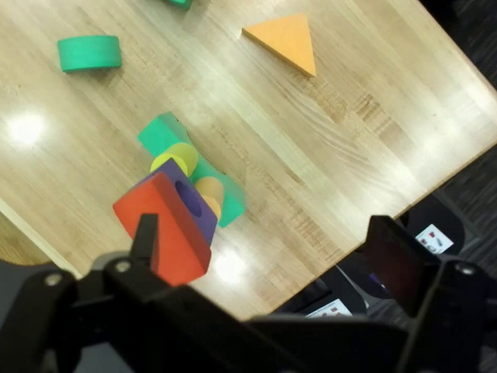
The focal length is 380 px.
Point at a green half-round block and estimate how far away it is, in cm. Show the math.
Location: (89, 53)
Opposite edges: (59, 55), (119, 49)
Apparent size = √((119 - 59)² + (55 - 49)²) = 60 px
Real size ≈ 7.6 cm
Distance from the camera = focal length × real size / apparent size = 380 × 7.6 / 60 = 48.1 cm
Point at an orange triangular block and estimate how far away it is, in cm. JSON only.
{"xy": [289, 42], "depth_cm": 43.3}
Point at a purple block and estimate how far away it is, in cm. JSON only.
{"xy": [207, 224], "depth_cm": 33.8}
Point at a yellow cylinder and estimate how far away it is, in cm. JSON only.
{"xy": [184, 154], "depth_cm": 39.1}
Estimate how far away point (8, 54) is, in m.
0.523
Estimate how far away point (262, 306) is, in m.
0.569
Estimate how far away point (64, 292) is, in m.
0.100
